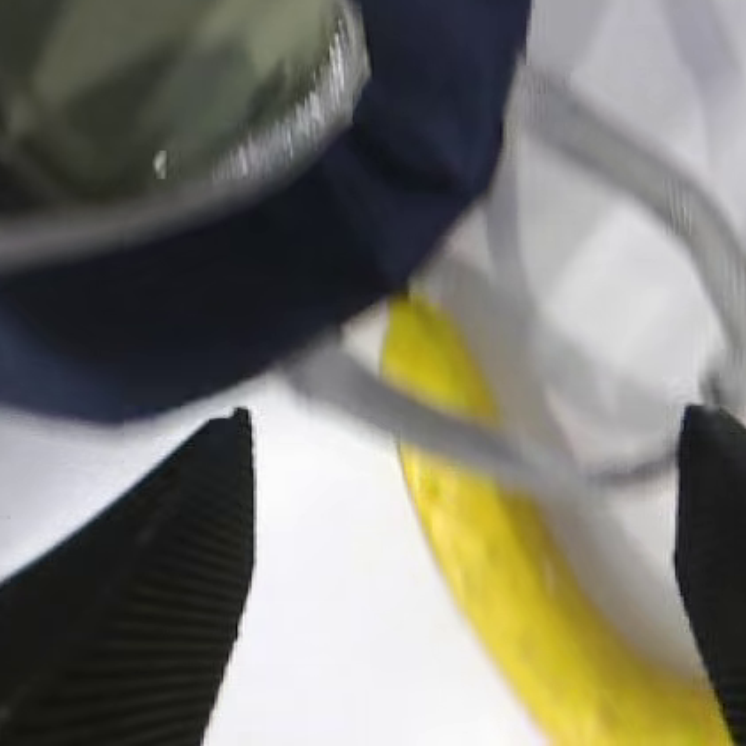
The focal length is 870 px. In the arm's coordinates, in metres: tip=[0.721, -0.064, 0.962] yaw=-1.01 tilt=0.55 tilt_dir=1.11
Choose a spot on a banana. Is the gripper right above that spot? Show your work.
Banana: at (589, 688)
Where the gripper would land: (605, 385)
Error right in the image ≈ -0.005 m
Error up in the image ≈ -0.090 m
Image right, in the arm's axes = (cos(yaw), sin(yaw)) = (cos(-1.01), sin(-1.01)) = (0.532, -0.847)
Image up, in the arm's axes = (-sin(yaw), cos(yaw)) = (0.847, 0.532)
Move = error right * image right + error up * image up = -0.005 * (0.532, -0.847) + (-0.090) * (0.847, 0.532) = (-0.079, -0.044) m
Target = tip + move = (0.721, -0.064) + (-0.079, -0.044) = (0.642, -0.108) m
Distance to move = sqrt((-0.079)^2 + (-0.044)^2) = 0.090 m
Lined up (within 0.02 m)? 0.090 >= 0.02, so no
